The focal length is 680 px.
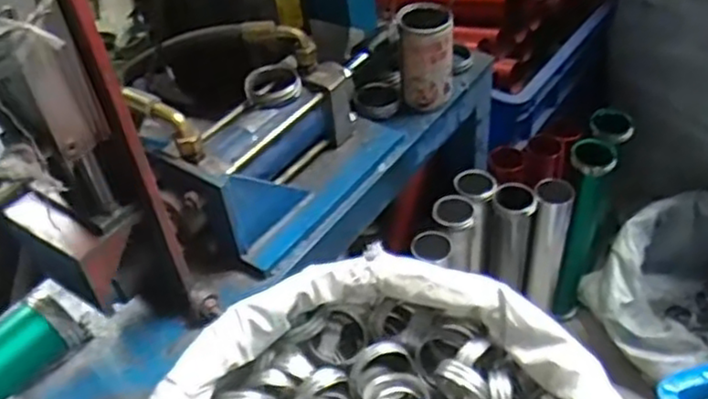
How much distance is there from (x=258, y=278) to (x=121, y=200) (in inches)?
6.84

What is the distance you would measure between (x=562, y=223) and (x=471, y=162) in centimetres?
15.4

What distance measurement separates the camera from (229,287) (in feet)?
2.18

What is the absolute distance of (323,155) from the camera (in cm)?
76.8

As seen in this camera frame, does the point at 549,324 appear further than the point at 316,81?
No

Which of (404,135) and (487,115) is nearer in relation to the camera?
(404,135)

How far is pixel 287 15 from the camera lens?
83.8 centimetres

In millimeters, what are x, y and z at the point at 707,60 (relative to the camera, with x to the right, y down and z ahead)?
(545, -213, 1050)

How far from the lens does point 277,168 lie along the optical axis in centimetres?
70.4

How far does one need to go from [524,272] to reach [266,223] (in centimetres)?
45.2

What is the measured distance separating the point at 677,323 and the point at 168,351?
2.723ft

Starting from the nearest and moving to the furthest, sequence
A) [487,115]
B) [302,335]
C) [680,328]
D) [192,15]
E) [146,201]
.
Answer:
1. [146,201]
2. [302,335]
3. [192,15]
4. [487,115]
5. [680,328]

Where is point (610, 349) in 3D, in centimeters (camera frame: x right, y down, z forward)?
(41.5, 24.2, 108.6)

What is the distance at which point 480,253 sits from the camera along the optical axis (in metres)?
0.96

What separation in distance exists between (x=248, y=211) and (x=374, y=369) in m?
0.19

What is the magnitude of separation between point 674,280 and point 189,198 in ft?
2.83

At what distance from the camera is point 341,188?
28.90 inches

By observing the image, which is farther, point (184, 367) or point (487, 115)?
point (487, 115)

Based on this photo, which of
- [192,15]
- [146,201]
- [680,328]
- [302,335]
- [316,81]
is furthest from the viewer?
[680,328]

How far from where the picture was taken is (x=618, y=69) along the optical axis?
1.18 metres

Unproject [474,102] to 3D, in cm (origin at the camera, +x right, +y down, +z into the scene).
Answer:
(16.0, -12.9, 90.7)

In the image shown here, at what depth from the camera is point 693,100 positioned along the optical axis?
1099mm

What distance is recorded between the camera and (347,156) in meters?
0.77
